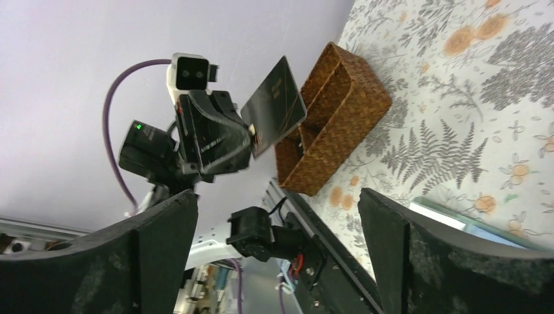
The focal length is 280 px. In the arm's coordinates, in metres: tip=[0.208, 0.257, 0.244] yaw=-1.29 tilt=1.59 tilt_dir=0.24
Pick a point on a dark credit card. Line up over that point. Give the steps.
Dark credit card: at (274, 109)
Where the gripper would land: (542, 270)
Error right in the picture ≈ -0.019 m
Error up in the picture ≈ 0.098 m
Picture right, in the arm's axes = (cos(yaw), sin(yaw)) = (cos(-1.29), sin(-1.29)) = (0.277, -0.961)
Picture up, in the arm's axes = (-sin(yaw), cos(yaw)) = (0.961, 0.277)
Move = error right × picture right + error up × picture up = -0.019 × (0.277, -0.961) + 0.098 × (0.961, 0.277) = (0.089, 0.045) m
Goal = tip + move = (0.208, 0.257) + (0.089, 0.045) = (0.297, 0.302) m
Distance to move = √(0.089² + 0.045²) = 0.100 m
Lined up before moving (within 0.02 m)? 0.100 ≥ 0.02, so no
